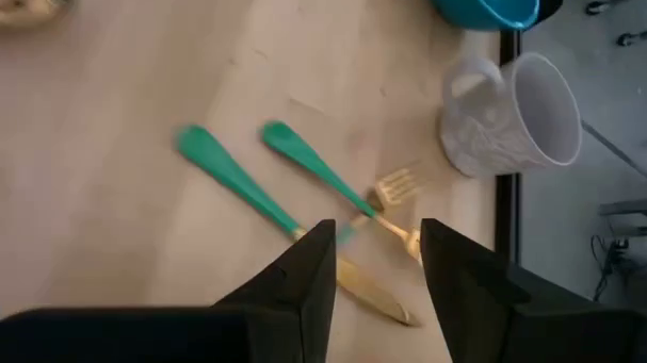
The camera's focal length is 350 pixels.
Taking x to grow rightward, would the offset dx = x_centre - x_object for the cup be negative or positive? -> negative
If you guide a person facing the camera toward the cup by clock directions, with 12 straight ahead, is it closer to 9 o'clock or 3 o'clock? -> 9 o'clock
